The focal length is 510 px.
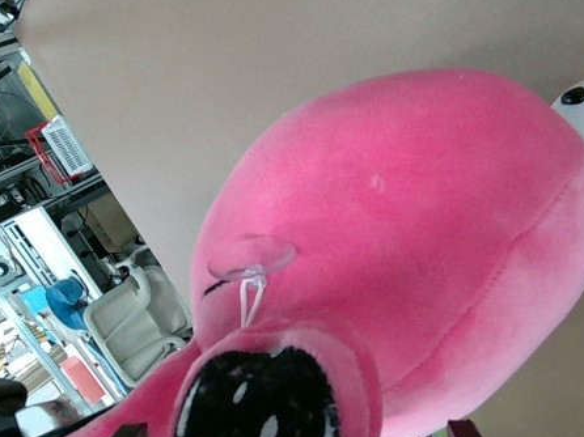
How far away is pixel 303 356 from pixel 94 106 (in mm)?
1115

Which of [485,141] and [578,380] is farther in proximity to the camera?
[578,380]

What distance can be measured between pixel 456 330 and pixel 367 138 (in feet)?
0.238

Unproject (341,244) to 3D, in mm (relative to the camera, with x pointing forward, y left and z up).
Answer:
(166, -16, -9)

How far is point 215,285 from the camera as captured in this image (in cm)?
18.2

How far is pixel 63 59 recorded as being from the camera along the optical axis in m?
1.112

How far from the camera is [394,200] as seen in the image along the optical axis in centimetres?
16.8

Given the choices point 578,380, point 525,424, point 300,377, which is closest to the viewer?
point 300,377

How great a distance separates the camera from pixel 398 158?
0.570ft

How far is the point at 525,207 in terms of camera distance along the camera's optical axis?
170mm

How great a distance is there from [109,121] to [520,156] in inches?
41.90

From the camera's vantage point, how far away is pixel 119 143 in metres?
1.139

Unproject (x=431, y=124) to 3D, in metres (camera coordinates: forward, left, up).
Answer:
(0.177, -0.049, 0.033)

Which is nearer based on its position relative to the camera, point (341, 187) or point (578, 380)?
point (341, 187)

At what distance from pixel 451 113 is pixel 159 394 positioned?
0.487ft

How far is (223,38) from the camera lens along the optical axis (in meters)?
0.689

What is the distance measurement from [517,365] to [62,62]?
1.171 meters

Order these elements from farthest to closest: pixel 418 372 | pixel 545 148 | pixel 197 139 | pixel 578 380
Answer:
pixel 197 139
pixel 578 380
pixel 545 148
pixel 418 372

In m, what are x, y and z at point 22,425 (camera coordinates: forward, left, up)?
(0.310, 0.162, -0.125)

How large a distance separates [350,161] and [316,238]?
3.0cm

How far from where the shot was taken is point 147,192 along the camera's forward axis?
3.852ft

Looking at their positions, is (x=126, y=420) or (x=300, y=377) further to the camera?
(x=126, y=420)

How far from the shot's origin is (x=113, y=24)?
881 mm
